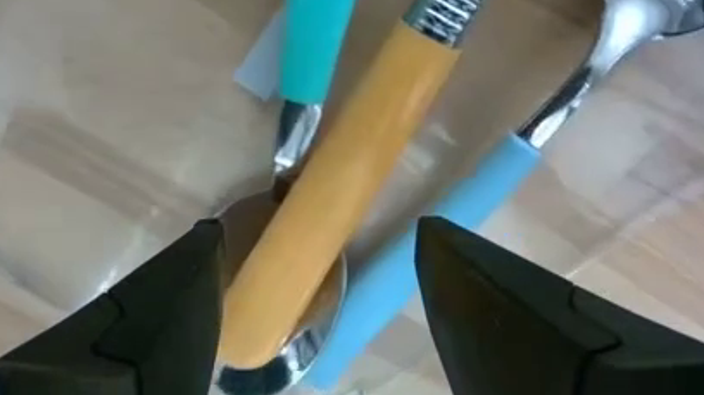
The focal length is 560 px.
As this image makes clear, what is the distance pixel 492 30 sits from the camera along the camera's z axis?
0.116 metres

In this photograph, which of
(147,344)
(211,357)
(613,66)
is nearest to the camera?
(147,344)

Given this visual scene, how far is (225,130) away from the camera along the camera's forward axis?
0.427 ft

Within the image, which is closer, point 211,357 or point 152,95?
point 211,357

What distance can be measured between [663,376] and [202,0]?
101 mm

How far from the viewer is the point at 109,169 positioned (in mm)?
138

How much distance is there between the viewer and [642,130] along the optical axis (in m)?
0.129

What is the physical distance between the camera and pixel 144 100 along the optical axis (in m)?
0.127

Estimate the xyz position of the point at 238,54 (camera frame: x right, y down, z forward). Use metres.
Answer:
(-0.025, -0.031, 0.120)

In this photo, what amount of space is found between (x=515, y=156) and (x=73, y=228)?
11.5 centimetres

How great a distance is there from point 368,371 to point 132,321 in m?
0.118

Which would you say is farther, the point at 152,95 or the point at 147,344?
the point at 152,95

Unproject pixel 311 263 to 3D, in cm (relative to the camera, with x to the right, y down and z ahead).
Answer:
(-0.9, 1.4, 12.4)

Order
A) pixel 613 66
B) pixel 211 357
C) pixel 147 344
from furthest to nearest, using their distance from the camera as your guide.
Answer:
pixel 613 66 > pixel 211 357 > pixel 147 344

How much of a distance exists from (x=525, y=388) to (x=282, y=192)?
64 millimetres

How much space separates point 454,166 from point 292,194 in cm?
3.9

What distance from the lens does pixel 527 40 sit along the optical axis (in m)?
0.118

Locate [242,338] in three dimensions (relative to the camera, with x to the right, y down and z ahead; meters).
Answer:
(-0.026, 0.033, 0.133)

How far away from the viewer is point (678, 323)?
0.159 meters

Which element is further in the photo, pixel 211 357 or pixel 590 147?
pixel 590 147

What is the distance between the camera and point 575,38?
11.7 cm

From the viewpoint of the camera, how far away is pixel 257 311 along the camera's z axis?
0.129 m

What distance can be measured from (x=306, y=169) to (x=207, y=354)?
1.76 inches
